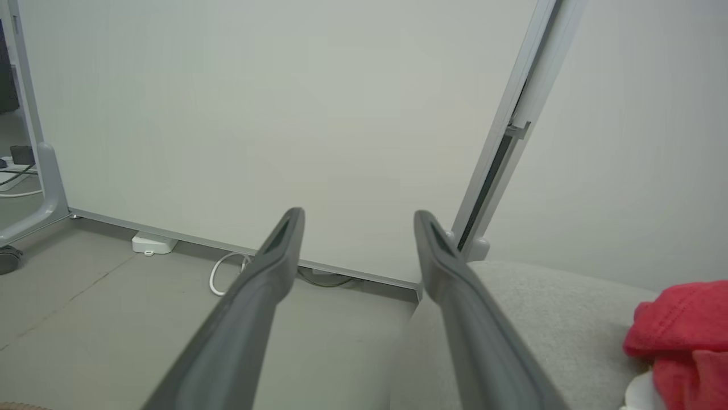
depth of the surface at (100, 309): 54 centimeters.
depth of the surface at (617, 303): 29 centimeters.
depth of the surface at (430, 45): 47 centimeters.
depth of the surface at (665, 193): 54 centimeters.
